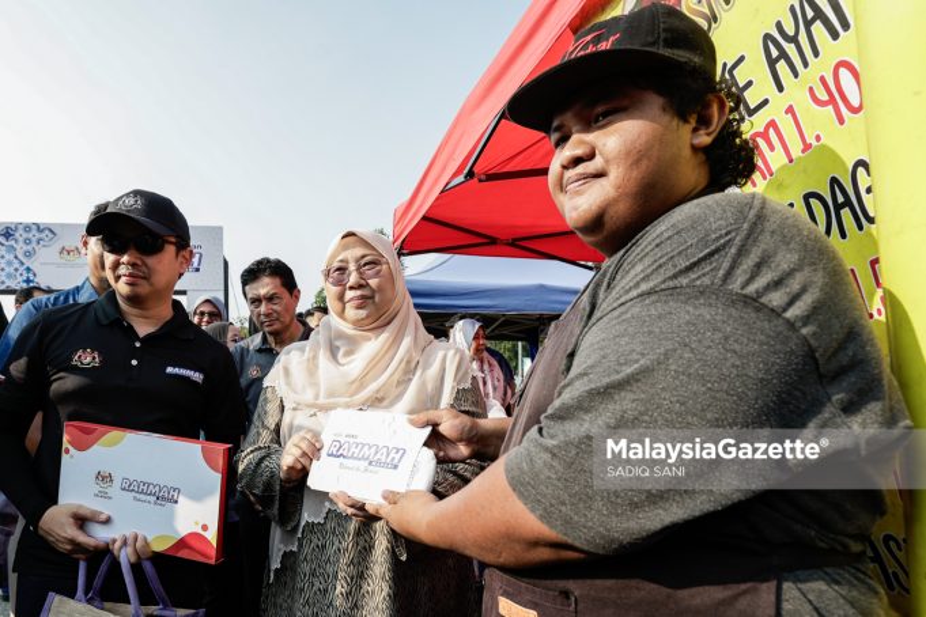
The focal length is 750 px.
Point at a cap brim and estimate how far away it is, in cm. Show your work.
Location: (578, 80)
Edge pixels: (505, 112), (687, 63)
Apparent size = √((687 - 505)² + (112 - 63)²) = 188 px
Real size ≈ 22.7 cm
Distance from the camera = focal length · real size / apparent size = 750 · 22.7 / 188 = 90.6 cm
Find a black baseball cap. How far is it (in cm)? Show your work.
Location: (142, 215)
Edge pixels: (91, 218), (185, 218)
Apparent size = 185 - 91 = 94 px
Real size ≈ 18.7 cm
Distance from the camera = focal length · real size / apparent size = 750 · 18.7 / 94 = 149.2 cm
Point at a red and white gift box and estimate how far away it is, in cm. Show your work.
Location: (148, 487)
Edge pixels: (61, 450), (223, 519)
Apparent size = √((223 - 61)² + (519 - 450)²) = 176 px
Real size ≈ 30.7 cm
Distance from the camera = focal length · real size / apparent size = 750 · 30.7 / 176 = 130.8 cm
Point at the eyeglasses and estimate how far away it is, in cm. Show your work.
Location: (139, 243)
Edge pixels: (102, 243), (181, 243)
Apparent size = 181 - 102 = 79 px
Real size ≈ 15.7 cm
Distance from the camera = focal length · real size / apparent size = 750 · 15.7 / 79 = 149.1 cm
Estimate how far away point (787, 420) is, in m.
0.68
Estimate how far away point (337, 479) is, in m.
1.21
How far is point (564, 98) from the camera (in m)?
0.93
